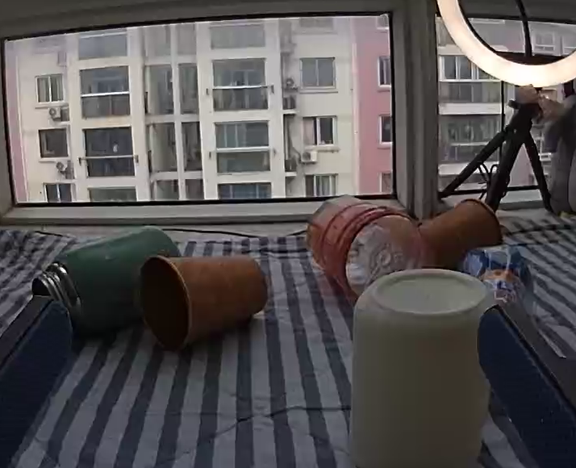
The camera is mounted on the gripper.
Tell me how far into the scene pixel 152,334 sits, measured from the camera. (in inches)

16 in

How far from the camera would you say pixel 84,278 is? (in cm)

37 cm

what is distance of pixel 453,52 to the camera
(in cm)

70 cm

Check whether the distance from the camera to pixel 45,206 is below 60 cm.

No

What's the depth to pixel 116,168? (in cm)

77 cm

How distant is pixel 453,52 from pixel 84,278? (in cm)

62 cm

